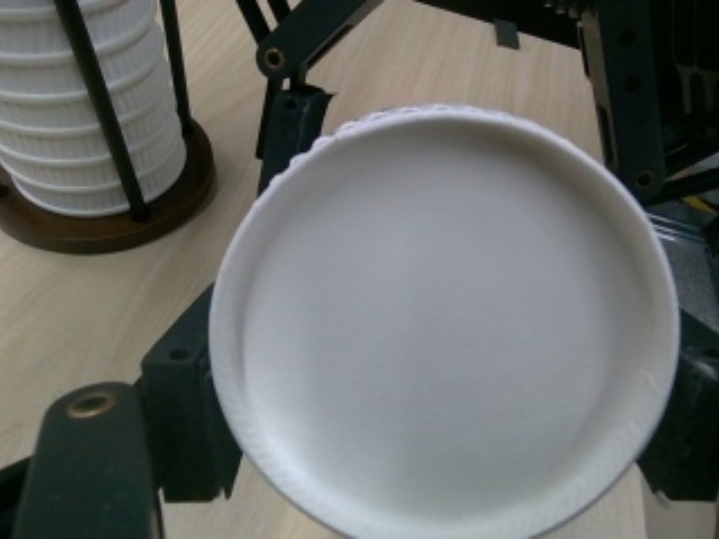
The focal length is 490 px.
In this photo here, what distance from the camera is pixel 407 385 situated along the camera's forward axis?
73mm

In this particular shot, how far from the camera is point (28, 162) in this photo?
0.661ft

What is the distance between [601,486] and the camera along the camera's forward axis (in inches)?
2.67

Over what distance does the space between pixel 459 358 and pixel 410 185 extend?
26mm

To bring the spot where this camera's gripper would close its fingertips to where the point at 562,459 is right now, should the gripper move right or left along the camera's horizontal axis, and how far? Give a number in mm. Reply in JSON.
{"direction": "right", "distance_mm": 17}

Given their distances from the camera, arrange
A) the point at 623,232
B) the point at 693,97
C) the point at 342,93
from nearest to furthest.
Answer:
1. the point at 623,232
2. the point at 693,97
3. the point at 342,93

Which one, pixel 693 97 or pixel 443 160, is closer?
pixel 443 160

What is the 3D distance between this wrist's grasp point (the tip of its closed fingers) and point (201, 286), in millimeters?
142

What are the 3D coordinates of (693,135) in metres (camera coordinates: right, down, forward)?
(0.080, -0.032, 0.114)

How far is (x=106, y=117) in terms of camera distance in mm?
184

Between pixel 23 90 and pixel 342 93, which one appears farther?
pixel 342 93

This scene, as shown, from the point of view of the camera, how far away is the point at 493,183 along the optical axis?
66mm

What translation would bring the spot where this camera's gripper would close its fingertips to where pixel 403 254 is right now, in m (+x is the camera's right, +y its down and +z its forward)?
(-0.007, -0.010, -0.044)

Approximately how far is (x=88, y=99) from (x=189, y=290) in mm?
86

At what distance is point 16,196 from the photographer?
0.227 meters

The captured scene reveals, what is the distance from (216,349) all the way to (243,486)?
12.8 centimetres

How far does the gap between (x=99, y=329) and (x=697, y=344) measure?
20.9cm

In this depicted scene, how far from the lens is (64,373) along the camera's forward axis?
19.3 centimetres

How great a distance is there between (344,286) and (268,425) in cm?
2.5

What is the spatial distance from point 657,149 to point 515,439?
0.267 ft

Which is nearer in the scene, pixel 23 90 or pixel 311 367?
pixel 311 367

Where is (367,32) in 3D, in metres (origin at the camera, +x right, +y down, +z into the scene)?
(0.007, -0.191, 0.392)

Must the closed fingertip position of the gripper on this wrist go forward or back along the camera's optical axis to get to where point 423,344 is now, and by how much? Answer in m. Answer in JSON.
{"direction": "back", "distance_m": 0.041}

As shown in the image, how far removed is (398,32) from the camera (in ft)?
1.312

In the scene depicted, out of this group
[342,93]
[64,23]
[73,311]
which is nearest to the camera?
[64,23]

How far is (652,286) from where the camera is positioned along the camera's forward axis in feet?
0.217

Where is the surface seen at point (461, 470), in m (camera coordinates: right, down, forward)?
(0.016, 0.030, 0.073)
